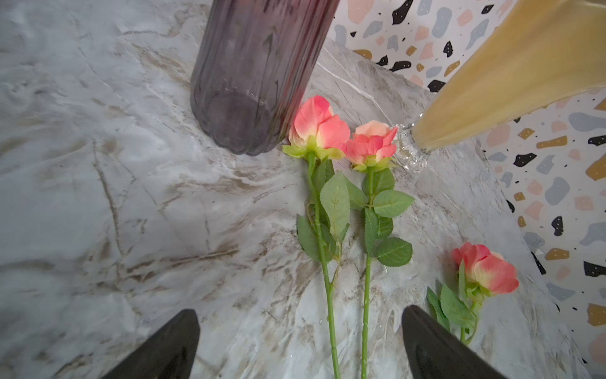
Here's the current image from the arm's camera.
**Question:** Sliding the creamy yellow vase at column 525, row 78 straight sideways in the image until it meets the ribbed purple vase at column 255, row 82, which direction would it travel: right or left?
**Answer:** Left.

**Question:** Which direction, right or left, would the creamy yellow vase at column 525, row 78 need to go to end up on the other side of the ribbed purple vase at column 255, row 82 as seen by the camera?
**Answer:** Left.

